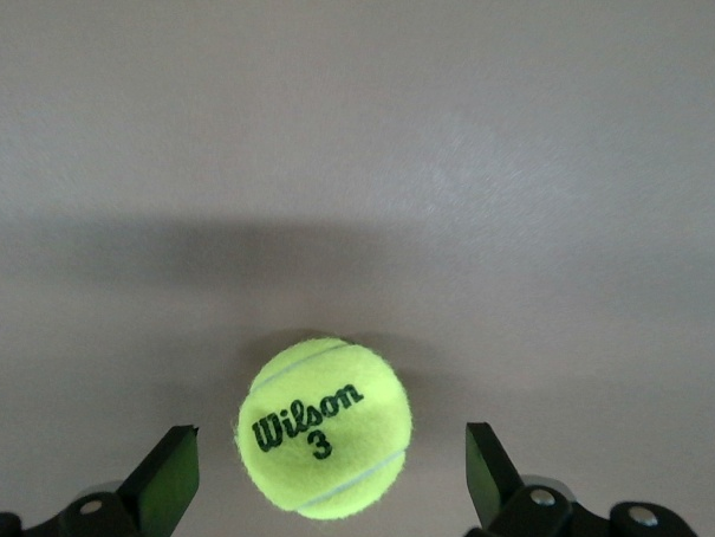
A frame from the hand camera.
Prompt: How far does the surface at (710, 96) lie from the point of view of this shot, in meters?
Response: 0.200

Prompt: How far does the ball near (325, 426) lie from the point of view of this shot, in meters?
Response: 0.160

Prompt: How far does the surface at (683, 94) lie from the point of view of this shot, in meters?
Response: 0.200

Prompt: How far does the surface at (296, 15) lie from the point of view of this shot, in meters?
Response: 0.197

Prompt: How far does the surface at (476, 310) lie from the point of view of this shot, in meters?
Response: 0.209

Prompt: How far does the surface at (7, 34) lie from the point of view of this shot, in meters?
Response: 0.198

